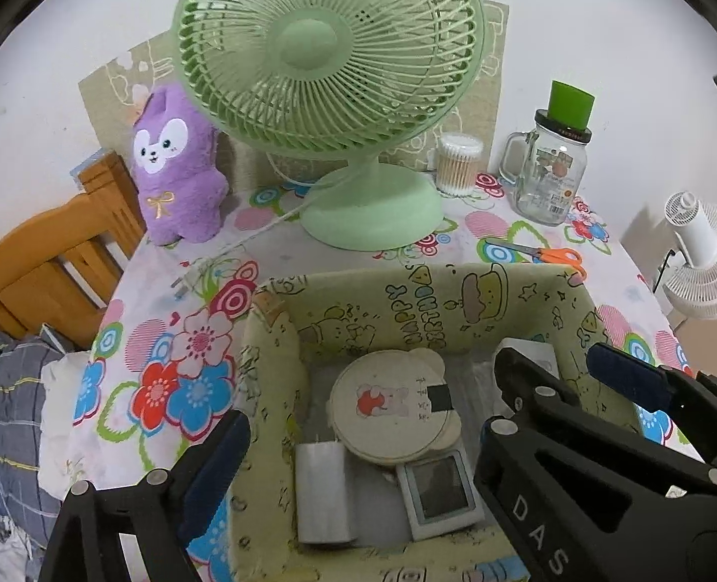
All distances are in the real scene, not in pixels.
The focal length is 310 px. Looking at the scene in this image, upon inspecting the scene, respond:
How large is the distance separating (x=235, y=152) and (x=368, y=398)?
0.39m

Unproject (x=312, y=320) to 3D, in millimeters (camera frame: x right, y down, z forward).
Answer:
(-28, 18, 183)

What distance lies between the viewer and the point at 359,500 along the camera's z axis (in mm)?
163

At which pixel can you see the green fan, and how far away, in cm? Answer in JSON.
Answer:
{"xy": [330, 64], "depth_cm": 14.9}

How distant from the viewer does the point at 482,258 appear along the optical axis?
30.7cm

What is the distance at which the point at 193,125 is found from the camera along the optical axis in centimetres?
28.5

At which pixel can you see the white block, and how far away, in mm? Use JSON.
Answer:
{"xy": [322, 495], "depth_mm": 132}

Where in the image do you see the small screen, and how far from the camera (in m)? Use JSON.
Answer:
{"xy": [442, 495], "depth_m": 0.142}

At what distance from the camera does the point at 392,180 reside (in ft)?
1.22

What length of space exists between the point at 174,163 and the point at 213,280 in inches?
5.99

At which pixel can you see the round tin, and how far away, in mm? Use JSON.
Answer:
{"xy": [390, 409], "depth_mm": 171}

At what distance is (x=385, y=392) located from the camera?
17.8 cm

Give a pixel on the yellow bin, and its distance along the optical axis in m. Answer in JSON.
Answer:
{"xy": [410, 299], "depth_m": 0.173}

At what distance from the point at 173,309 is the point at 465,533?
1.087ft

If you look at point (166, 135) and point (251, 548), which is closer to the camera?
point (251, 548)

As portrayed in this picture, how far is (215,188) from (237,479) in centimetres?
33.8

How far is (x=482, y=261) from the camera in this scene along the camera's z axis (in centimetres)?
30.5

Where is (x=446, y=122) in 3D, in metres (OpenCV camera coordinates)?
(0.123, -0.246, 0.384)

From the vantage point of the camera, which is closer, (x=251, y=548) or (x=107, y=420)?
(x=251, y=548)

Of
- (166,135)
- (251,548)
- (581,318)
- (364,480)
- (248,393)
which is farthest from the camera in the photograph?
(166,135)

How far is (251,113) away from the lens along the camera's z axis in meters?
0.19

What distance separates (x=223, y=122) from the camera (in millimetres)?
206
